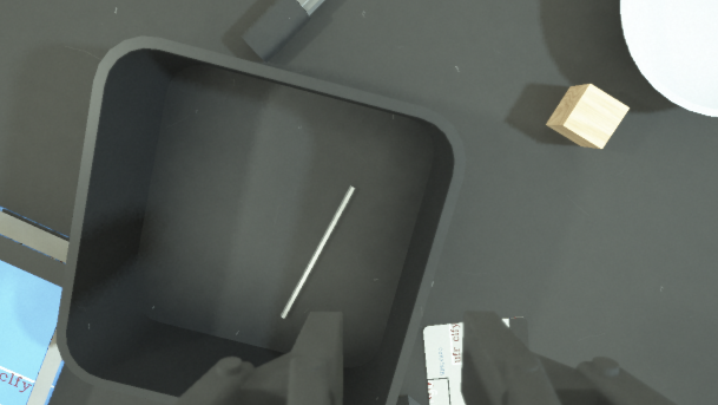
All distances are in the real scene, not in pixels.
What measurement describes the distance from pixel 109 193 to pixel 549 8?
211 mm

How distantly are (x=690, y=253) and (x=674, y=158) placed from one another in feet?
0.161

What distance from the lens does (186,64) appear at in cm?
21.6

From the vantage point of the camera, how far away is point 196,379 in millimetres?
208

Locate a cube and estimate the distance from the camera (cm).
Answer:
(587, 116), 20.7 cm

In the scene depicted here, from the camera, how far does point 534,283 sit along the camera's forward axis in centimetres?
24.2

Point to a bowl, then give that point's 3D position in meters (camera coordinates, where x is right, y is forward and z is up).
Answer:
(684, 45), at (0.149, 0.217, 0.072)

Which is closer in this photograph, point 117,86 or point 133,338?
point 117,86

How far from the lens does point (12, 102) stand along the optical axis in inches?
9.07

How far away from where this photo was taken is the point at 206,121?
227 mm

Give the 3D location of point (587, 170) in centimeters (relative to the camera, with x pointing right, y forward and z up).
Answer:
(11.2, 23.2, 1.6)

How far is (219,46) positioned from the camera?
22.4 centimetres

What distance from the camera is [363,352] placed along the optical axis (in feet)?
0.811

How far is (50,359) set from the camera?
0.782ft

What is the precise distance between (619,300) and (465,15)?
16.3cm

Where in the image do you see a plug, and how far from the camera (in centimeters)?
(283, 20), 21.0 centimeters

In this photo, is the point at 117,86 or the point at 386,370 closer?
the point at 117,86

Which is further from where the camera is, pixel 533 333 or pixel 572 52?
pixel 533 333

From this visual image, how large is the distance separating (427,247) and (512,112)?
86mm

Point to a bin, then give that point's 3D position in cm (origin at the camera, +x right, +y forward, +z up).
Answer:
(248,221), at (-5.5, 23.6, -0.9)

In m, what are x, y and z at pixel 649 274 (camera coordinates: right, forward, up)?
(0.147, 0.240, -0.037)
